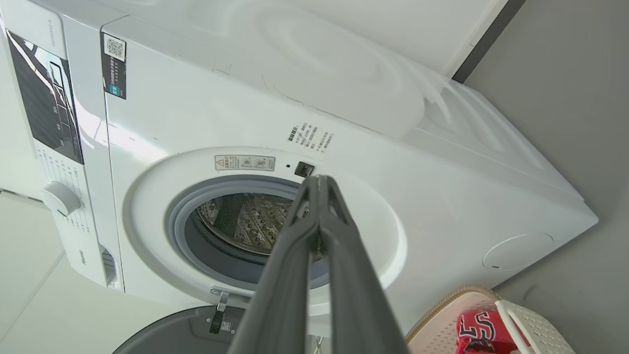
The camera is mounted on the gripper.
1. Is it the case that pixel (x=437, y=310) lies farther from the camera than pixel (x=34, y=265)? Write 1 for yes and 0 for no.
0
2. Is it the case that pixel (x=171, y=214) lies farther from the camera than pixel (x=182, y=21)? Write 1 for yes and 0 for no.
1
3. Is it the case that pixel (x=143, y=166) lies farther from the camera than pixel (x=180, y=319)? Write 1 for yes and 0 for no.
0
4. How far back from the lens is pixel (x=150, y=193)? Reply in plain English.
I'd estimate 41.1 cm.
